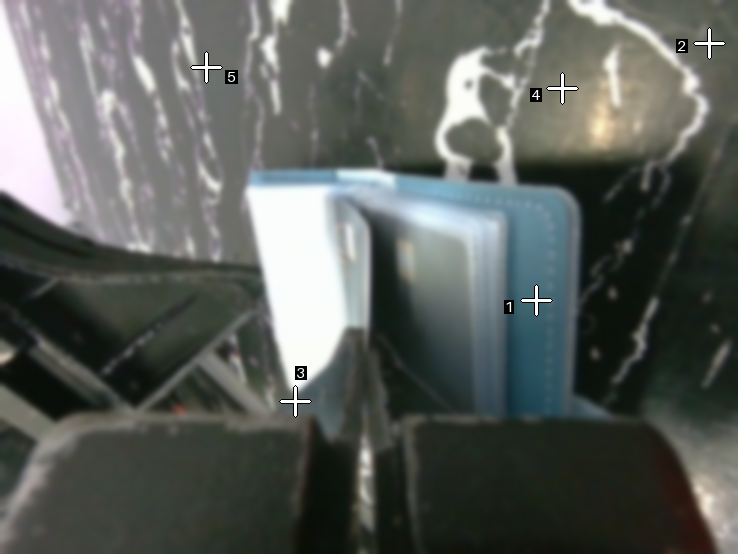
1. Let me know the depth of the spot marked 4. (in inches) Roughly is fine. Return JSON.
{"result_in": 4}
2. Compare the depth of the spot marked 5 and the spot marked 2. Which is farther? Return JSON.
{"result": "spot marked 5"}
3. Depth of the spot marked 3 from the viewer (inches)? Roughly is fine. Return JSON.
{"result_in": 3}
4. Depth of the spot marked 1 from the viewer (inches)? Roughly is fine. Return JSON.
{"result_in": 4}
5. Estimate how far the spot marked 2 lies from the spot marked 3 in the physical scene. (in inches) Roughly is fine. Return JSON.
{"result_in": 4}
